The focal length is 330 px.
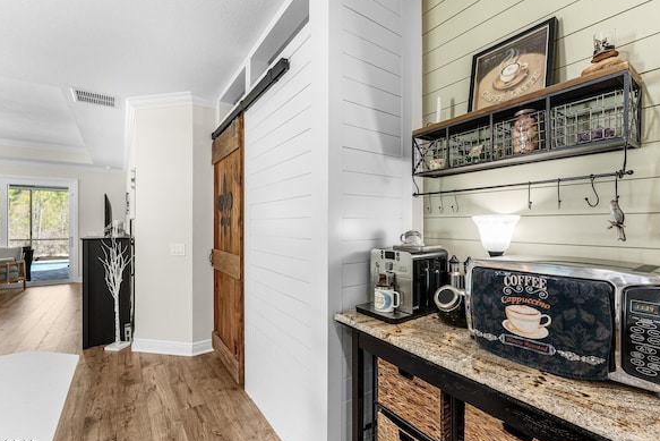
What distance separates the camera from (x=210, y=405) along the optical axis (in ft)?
7.76

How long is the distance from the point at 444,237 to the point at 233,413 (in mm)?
1841

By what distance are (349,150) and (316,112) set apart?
0.80 ft

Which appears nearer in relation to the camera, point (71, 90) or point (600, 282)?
point (600, 282)

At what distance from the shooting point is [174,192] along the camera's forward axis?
336 centimetres

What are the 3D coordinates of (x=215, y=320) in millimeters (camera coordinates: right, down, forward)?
(-1187, 1031, 3409)

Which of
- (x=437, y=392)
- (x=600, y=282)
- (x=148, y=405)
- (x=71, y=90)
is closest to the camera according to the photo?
(x=600, y=282)

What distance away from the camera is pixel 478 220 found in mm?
1418

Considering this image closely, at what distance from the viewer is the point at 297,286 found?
1836 millimetres

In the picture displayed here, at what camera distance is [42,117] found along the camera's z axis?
4.55 m

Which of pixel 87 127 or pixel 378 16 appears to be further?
pixel 87 127

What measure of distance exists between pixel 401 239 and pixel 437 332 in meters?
0.58

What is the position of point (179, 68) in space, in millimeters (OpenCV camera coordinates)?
(-1266, -1270, 2784)

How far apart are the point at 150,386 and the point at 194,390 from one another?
15.0 inches

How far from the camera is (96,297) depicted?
3.38m

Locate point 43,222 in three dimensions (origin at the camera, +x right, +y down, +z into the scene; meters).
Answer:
(-6.05, 0.05, 6.88)

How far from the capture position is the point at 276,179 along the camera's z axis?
2086mm

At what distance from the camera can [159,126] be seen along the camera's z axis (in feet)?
11.0

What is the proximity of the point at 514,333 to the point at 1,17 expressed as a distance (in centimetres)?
324

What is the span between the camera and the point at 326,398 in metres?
1.56

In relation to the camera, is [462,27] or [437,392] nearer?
[437,392]

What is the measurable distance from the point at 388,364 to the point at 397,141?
1138mm

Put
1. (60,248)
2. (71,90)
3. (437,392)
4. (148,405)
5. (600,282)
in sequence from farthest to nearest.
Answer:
(60,248) > (71,90) > (148,405) > (437,392) > (600,282)
